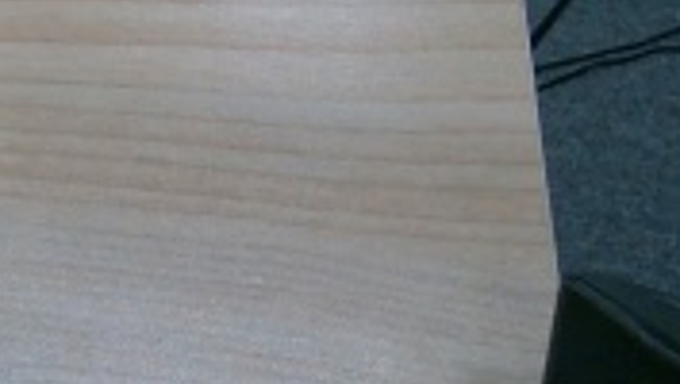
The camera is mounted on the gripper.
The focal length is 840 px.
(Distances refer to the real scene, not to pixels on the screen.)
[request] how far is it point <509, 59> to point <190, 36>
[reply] 5.1 centimetres
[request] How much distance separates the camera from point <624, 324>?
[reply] 8.4 centimetres
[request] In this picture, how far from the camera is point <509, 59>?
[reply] 14.6 centimetres
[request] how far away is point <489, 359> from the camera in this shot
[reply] 11.5 centimetres
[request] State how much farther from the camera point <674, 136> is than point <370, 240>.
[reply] 96.0 centimetres
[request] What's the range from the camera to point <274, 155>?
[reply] 12.7 centimetres
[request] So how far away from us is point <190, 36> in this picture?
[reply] 13.7 centimetres
